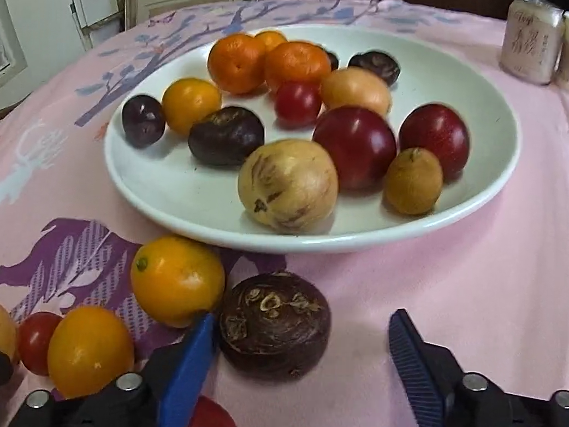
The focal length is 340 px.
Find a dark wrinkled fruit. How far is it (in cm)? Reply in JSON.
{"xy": [276, 320], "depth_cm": 10.9}
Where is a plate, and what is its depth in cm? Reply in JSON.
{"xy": [191, 199], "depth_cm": 16.4}
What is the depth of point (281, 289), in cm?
11.7
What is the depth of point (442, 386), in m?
0.07
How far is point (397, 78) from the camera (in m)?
0.23
